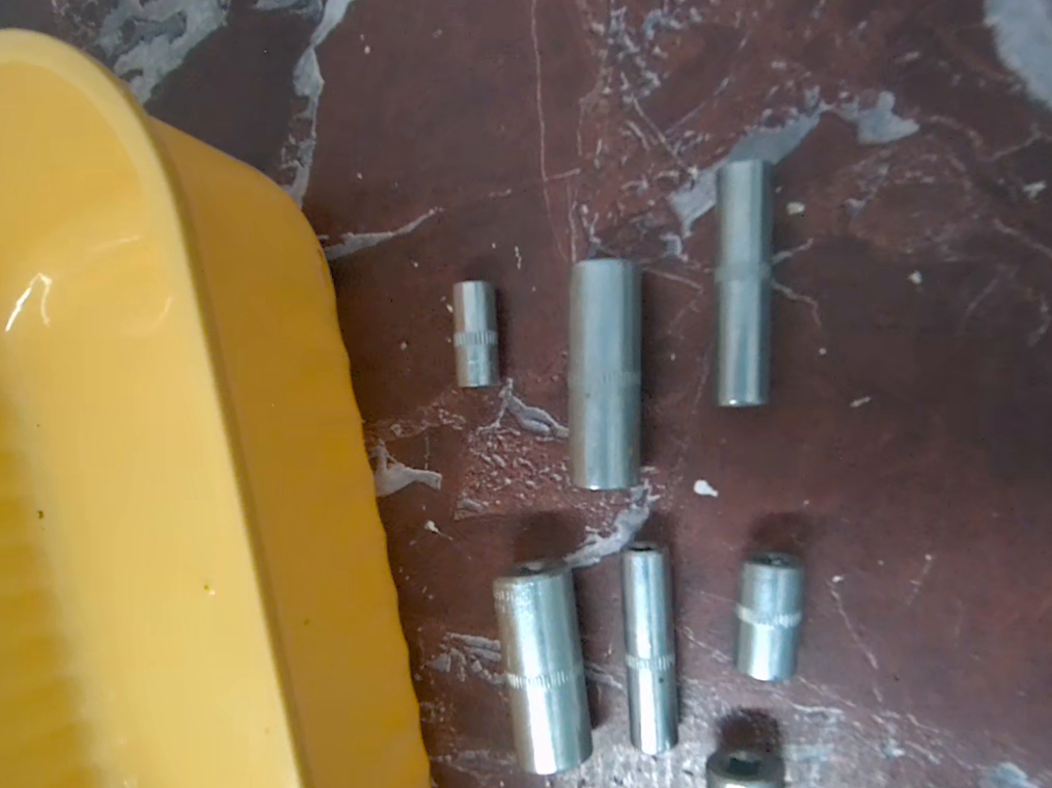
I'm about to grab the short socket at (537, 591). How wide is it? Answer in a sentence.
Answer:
To fit around the short socket at (537, 591), the fingers should spread 1.9 centimeters.
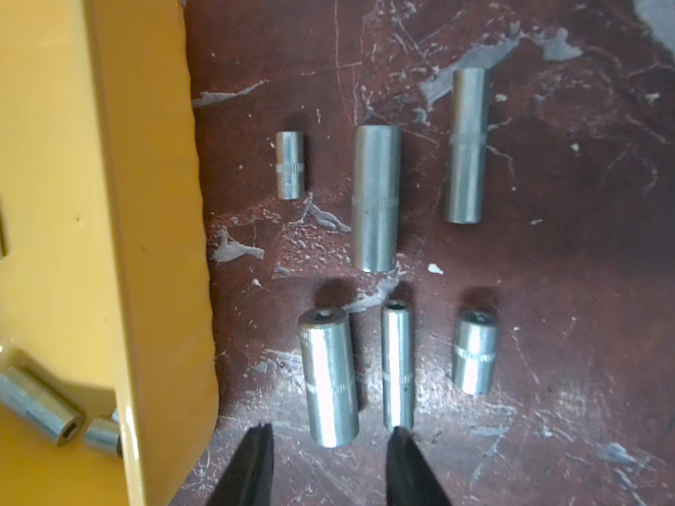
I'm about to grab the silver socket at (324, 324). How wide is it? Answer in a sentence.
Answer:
To fit around the silver socket at (324, 324), the fingers should spread 1.9 centimeters.
